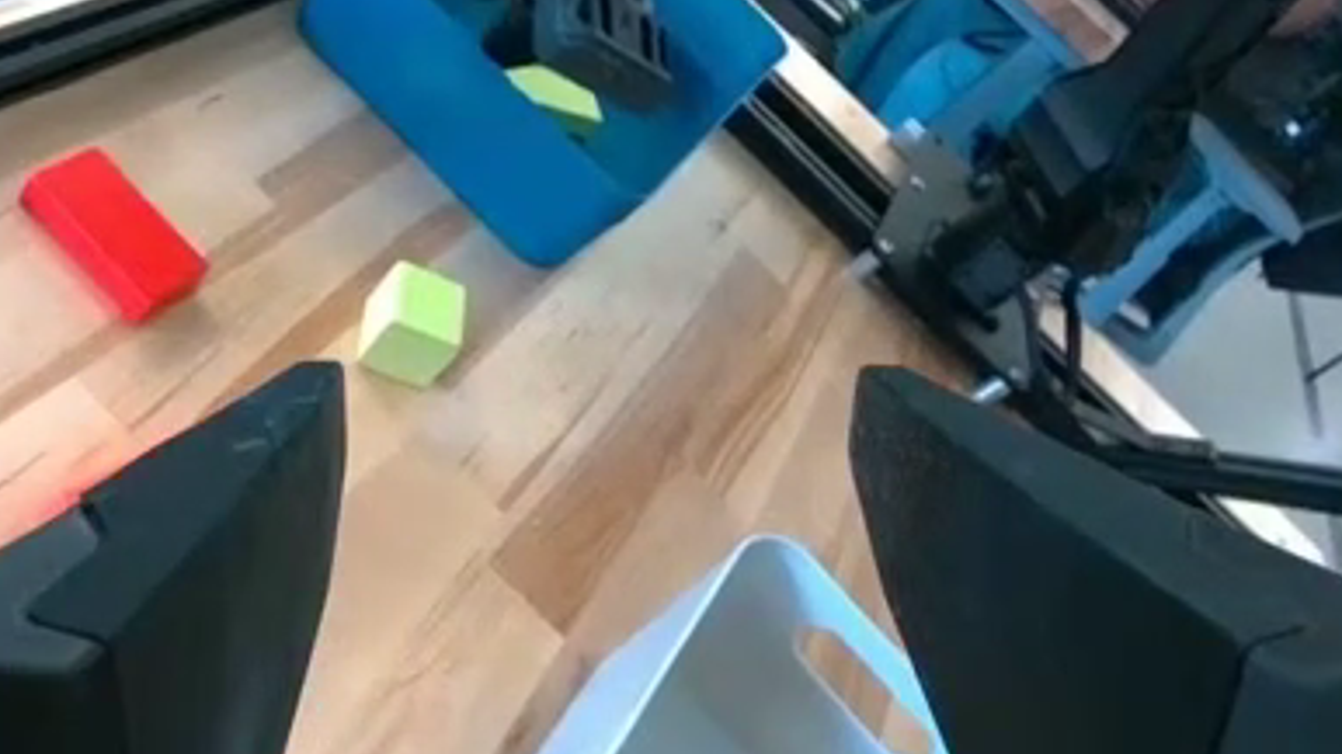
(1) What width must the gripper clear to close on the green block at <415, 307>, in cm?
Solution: 3.9 centimeters
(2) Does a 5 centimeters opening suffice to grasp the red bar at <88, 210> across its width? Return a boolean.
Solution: True
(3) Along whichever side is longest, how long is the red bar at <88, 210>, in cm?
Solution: 6.5 centimeters
